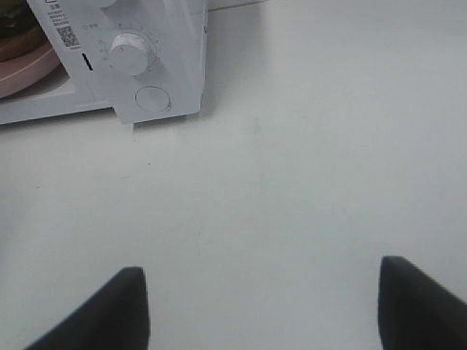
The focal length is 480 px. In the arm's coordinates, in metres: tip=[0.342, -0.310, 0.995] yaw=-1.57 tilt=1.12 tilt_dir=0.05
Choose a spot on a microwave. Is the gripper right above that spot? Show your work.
Microwave: at (124, 21)
Where the gripper would land: below the picture
Gap right in the picture ≈ -0.123 m
Gap up in the picture ≈ 0.337 m
Picture right, in the arm's axes = (cos(yaw), sin(yaw)) = (cos(-1.57), sin(-1.57)) = (0.001, -1.000)
Picture up, in the arm's axes = (-sin(yaw), cos(yaw)) = (1.000, 0.001)
Move = gap right × picture right + gap up × picture up = -0.123 × (0.001, -1.000) + 0.337 × (1.000, 0.001) = (0.337, 0.123) m
New position = tip + move = (0.342, -0.310) + (0.337, 0.123) = (0.679, -0.187) m
Length of the move = √(0.337² + 0.123²) = 0.359 m
Lined up (within 0.02 m)? 0.359 ≥ 0.02, so no
